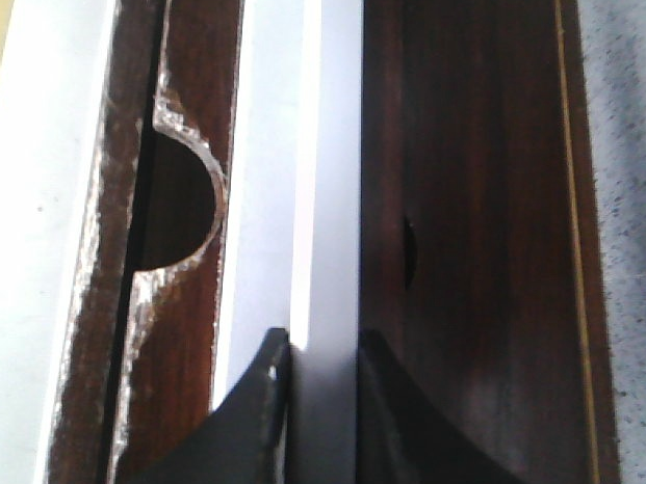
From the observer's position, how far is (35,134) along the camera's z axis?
0.498ft

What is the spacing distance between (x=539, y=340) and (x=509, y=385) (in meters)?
0.024

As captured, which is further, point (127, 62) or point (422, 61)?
point (422, 61)

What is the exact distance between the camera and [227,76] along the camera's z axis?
0.545ft

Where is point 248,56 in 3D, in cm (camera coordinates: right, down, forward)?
(-2.2, -5.5, 14.9)

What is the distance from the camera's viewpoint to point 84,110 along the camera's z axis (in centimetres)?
15.8

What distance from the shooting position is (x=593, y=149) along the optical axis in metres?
0.238

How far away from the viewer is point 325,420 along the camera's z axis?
0.309ft

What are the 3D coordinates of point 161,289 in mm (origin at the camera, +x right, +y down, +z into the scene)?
(-48, 14, 153)

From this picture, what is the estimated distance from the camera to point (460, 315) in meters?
0.193

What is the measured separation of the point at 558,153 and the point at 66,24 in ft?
0.656

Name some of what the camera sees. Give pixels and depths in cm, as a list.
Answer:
- white panel (331, 178): 10.7 cm

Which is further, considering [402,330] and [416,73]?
[416,73]

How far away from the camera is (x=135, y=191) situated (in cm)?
15.4

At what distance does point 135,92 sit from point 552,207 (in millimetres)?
172

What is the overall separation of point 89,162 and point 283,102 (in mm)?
62

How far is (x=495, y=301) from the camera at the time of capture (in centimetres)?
20.0

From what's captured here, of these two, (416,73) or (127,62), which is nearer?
(127,62)
